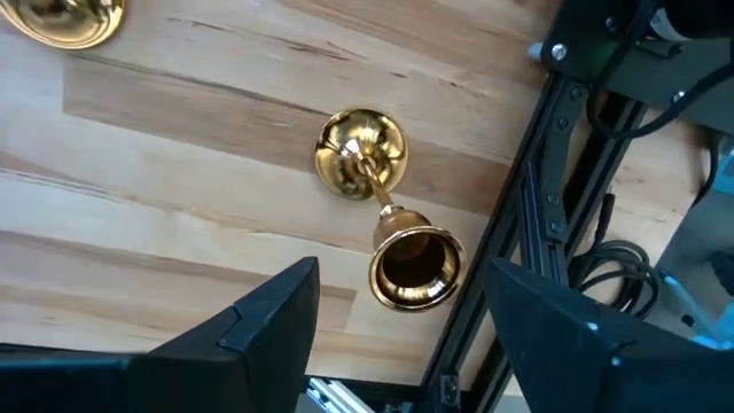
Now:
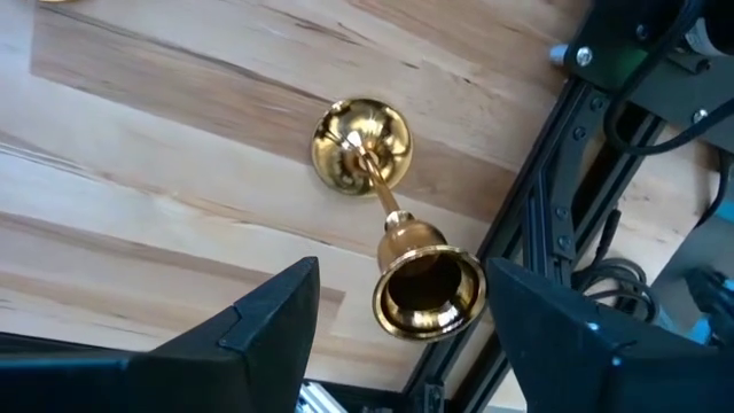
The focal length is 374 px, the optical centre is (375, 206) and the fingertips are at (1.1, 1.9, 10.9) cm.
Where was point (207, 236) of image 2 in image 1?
[224, 247]
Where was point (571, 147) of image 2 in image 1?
[556, 137]
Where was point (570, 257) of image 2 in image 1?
[564, 240]
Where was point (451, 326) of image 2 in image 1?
[439, 297]
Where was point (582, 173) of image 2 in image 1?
[571, 161]
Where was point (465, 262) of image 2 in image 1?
[445, 239]
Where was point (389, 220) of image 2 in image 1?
[383, 212]
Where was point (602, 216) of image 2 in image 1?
[596, 200]
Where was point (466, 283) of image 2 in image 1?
[449, 261]
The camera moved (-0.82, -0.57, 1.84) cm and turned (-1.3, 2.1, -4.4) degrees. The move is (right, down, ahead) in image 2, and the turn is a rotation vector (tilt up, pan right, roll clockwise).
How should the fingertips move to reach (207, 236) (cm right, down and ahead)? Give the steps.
In image 1: (224, 247)
Lens distortion: small
Without the rotation = (224, 247) rotated by (1.3, -2.1, 4.4) degrees = (206, 227)
Shift in y = 227 - 236 = -9 px, too small to triangulate
Estimated depth ≈ 25.5 cm
Right of the camera ≈ -11.6 cm
Down from the camera ≈ 2.1 cm
From the fingertips = (right, down, depth) - fingertips = (-11.6, 2.1, 25.5) - (1.1, 1.9, 10.9) = (-12.7, 0.2, 14.6) cm
Between the fingers? no
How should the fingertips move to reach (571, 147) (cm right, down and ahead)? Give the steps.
In image 1: (556, 137)
Lens distortion: small
Without the rotation = (556, 137) rotated by (1.3, -2.1, 4.4) degrees = (545, 143)
Shift in x = 545 - 571 = -26 px
Pixels from centre = 545 - 375 = 170 px
Depth = (focal length × move right - pixels from centre × move ahead) / shift = (374 × (-0.82) - 170 × 1.84) / (-26) = (-306.68 - 312.8) / (-26) = -619.48 / (-26) = 23.8 cm
Right of the camera = (x - centre x) × depth / focal length = (571 - 375) × 23.8 / 374 = 12.5 cm
Down from the camera = (y - centre y) × depth / focal length = (147 - 206) × 23.8 / 374 = -3.8 cm
From the fingertips = (right, down, depth) - fingertips = (12.5, -3.8, 23.8) - (1.1, 1.9, 10.9) = (11.4, -5.7, 12.9) cm
Between the fingers? no
